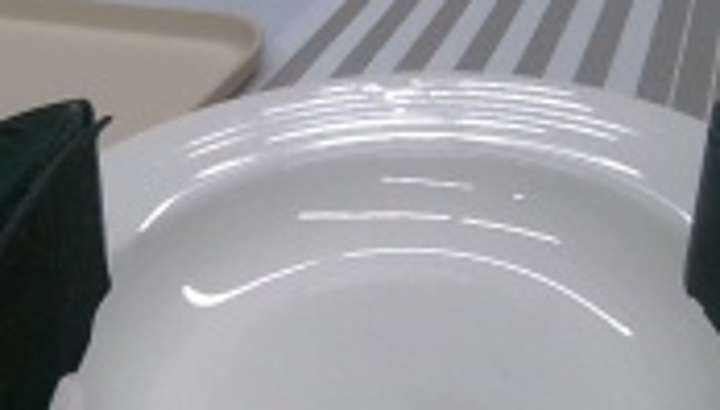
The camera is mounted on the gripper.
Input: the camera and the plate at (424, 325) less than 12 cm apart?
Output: no
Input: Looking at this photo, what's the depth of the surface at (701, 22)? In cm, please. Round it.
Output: Roughly 36 cm from the viewpoint.
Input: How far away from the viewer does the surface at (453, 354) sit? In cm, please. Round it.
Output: 22 cm, roughly.
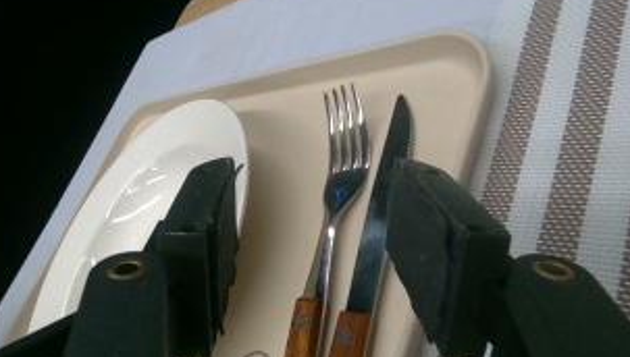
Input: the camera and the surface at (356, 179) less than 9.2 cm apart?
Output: no
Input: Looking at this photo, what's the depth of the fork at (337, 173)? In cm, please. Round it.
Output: Roughly 22 cm from the viewpoint.
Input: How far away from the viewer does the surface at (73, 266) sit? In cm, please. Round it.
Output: 30 cm, roughly.
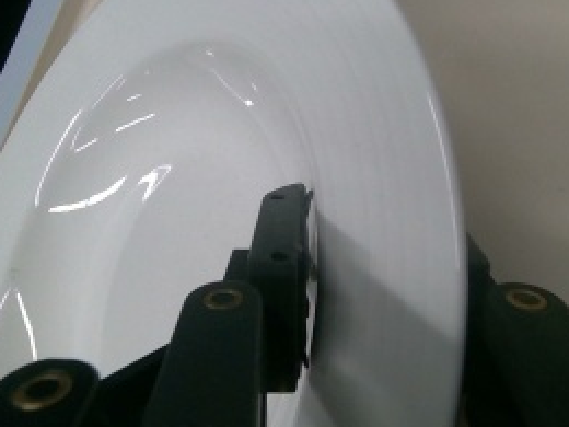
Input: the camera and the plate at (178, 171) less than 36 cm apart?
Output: yes
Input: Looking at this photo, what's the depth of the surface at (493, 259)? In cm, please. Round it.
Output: Roughly 10 cm from the viewpoint.
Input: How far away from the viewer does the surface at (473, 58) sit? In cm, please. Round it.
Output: 11 cm, roughly.
